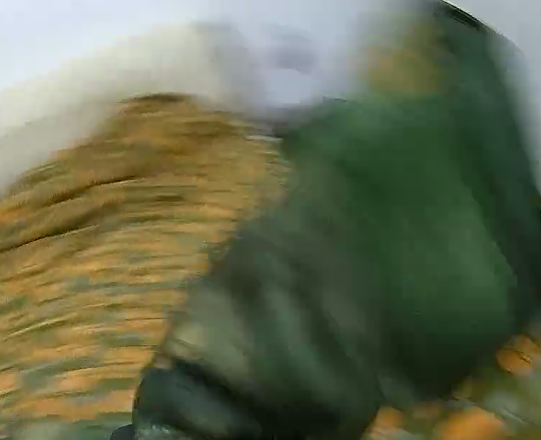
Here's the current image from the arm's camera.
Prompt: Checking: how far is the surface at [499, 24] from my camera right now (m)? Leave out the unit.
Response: 1.109

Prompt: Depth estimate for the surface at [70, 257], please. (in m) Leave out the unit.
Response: 0.962

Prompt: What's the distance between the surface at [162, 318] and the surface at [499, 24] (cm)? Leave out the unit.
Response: 124.9

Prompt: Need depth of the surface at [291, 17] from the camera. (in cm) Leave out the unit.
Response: 177.4

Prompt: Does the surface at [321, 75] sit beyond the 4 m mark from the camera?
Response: no

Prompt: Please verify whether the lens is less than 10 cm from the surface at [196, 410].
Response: yes

